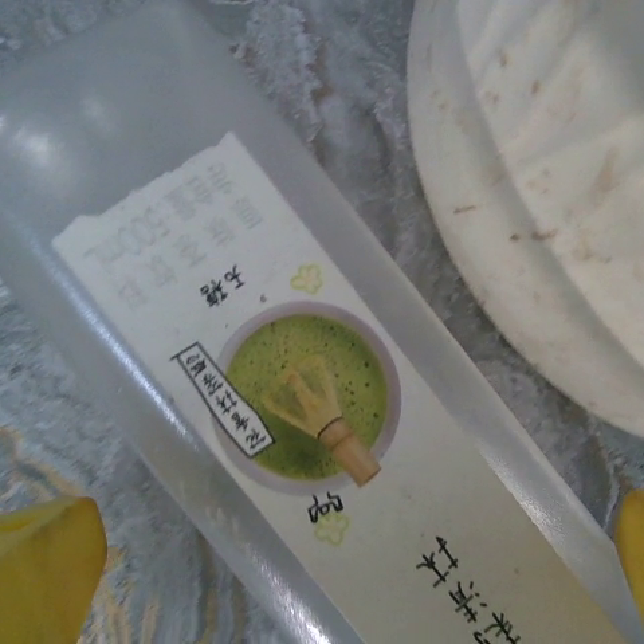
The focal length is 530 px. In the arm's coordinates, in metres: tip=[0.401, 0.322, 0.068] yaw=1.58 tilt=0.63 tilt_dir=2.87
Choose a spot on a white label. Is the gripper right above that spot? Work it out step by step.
White label: at (417, 560)
Spot straight below the gripper: (361, 520)
Error right in the picture ~ 0.008 m
Error up in the picture ~ -0.005 m
Picture right, in the arm's axes = (cos(yaw), sin(yaw)) = (cos(1.58), sin(1.58)) = (-0.009, 1.000)
Picture up, in the arm's axes = (-sin(yaw), cos(yaw)) = (-1.000, -0.009)
Move = error right * picture right + error up * picture up = 0.008 * (-0.009, 1.000) + (-0.005) * (-1.000, -0.009) = (0.005, 0.008) m
New position = tip + move = (0.401, 0.322) + (0.005, 0.008) = (0.406, 0.330) m
Length of the move = sqrt(0.005**2 + 0.008**2) = 0.009 m
Lined up (within 0.02 m)? 0.009 < 0.02, so yes
